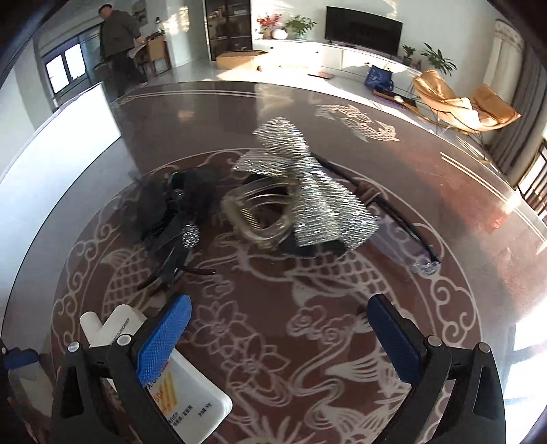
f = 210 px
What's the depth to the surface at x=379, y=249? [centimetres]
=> Roughly 13.0 centimetres from the viewpoint.
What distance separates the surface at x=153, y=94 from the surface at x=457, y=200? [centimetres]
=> Somewhere around 58.0 centimetres.
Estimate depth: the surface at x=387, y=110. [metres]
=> Looks like 1.341 metres.
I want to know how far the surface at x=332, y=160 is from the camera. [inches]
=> That's 7.0 inches.
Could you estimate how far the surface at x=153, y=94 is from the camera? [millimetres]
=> The camera is 338 millimetres from the surface at x=153, y=94.
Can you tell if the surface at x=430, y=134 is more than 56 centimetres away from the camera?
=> No
